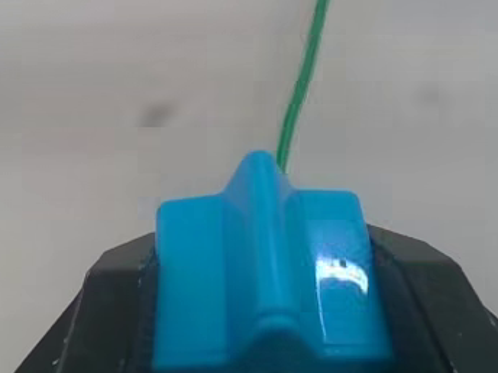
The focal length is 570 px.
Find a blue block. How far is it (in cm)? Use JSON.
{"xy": [269, 301], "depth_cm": 6.8}
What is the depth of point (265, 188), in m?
0.081
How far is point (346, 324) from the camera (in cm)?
7.6
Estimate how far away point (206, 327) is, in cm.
7.7
